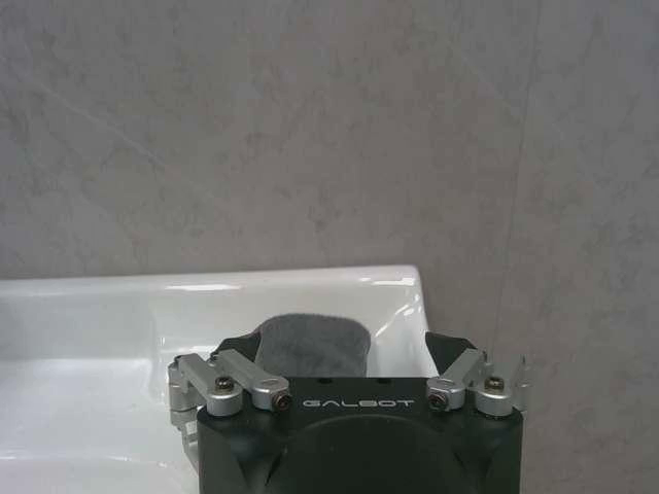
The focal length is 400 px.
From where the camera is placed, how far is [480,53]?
279 millimetres

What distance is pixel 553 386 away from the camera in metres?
0.397

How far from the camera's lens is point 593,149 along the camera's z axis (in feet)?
1.002

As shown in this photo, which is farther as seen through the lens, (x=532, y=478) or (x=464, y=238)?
(x=532, y=478)

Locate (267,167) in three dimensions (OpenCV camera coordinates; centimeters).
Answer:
(-4.5, -6.4, 30.9)

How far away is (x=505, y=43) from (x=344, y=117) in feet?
0.401

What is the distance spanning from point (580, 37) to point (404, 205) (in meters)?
0.167

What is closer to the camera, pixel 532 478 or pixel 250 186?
pixel 250 186

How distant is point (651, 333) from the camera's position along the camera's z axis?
373 mm

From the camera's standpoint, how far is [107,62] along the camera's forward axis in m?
0.278

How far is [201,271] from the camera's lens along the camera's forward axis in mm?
343

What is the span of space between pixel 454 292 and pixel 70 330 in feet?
1.086

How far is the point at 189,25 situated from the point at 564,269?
0.354 metres

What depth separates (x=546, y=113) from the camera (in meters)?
0.295

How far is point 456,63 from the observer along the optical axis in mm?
281

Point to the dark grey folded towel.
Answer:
(314, 346)

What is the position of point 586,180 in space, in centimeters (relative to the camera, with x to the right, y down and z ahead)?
(20.8, -5.6, 31.5)

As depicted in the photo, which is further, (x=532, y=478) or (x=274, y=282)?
(x=532, y=478)
